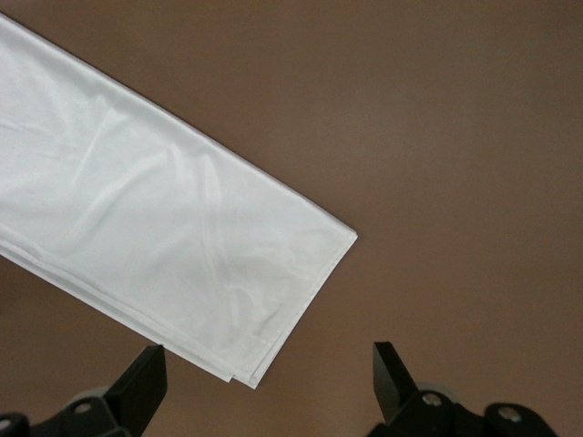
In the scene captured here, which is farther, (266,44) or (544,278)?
(544,278)

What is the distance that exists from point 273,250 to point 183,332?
21.8cm

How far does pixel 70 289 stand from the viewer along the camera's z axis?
0.607 m

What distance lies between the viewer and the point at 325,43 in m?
0.550

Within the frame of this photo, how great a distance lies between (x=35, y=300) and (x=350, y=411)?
0.595 metres

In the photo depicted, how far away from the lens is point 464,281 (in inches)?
23.58

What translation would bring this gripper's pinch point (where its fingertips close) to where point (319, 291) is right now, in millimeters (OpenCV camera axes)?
(55, 64, 443)

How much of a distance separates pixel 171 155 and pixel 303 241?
0.851ft

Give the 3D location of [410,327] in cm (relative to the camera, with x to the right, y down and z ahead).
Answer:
(20.3, 18.7, 61.2)

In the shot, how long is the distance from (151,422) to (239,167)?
0.499m

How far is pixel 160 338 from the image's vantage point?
0.618 meters

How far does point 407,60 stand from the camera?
0.551 m

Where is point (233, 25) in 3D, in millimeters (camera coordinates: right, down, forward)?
(-94, -305, 549)

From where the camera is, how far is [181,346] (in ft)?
2.032

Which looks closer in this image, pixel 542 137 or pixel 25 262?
pixel 542 137

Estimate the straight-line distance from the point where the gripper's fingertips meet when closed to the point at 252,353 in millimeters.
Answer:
492

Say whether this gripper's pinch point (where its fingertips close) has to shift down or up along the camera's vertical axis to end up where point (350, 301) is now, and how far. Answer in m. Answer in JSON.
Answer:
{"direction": "down", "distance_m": 0.082}

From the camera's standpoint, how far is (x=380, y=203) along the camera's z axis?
1.915ft

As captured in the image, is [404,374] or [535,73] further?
[535,73]

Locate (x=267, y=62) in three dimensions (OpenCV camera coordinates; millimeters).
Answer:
(-42, -250, 556)

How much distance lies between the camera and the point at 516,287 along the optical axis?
1.963ft

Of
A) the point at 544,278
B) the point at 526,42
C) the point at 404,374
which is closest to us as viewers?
the point at 404,374

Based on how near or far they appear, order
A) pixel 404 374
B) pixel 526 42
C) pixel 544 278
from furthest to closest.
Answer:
pixel 544 278 > pixel 526 42 > pixel 404 374

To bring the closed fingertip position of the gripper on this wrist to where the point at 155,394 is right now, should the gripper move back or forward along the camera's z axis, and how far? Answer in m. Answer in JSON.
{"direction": "back", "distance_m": 0.024}

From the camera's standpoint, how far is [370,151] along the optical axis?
1.878 feet

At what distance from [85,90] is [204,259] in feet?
1.092

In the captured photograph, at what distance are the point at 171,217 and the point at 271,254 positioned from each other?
0.588 feet
